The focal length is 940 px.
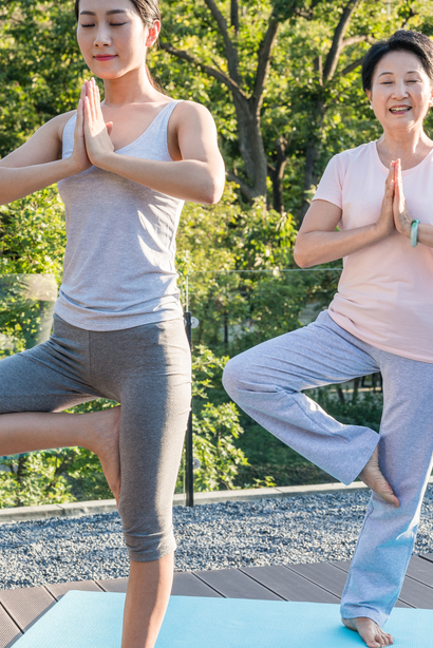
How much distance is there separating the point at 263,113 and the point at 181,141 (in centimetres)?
1307

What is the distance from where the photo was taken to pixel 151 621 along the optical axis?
1.98 m

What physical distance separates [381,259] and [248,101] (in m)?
12.1

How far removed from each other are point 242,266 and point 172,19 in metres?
8.15

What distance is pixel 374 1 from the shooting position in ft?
45.4

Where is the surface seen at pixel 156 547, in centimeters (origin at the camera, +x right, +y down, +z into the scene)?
(-13, 47, 197)

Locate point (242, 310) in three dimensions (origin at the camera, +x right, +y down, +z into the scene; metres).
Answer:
(0.12, -0.06, 4.40)

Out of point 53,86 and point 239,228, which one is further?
point 53,86

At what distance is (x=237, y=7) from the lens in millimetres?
14007

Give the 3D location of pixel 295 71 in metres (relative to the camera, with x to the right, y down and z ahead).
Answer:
(1.21, -3.89, 14.44)

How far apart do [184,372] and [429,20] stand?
1270 cm

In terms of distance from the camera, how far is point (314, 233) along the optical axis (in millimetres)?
2519

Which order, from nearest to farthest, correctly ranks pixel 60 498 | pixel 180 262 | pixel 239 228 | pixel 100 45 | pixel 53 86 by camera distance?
pixel 100 45, pixel 60 498, pixel 180 262, pixel 239 228, pixel 53 86

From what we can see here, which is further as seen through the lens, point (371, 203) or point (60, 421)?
point (371, 203)

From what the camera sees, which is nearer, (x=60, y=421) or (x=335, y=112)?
(x=60, y=421)

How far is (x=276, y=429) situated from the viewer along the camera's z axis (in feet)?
8.31

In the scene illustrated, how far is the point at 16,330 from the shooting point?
4.09 m

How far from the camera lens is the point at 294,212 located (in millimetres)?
15243

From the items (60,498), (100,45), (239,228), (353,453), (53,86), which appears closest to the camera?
(100,45)

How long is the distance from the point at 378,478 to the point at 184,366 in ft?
2.40

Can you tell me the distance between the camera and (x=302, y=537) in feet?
12.1

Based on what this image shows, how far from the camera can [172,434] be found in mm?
1963

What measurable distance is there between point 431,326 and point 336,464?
43cm
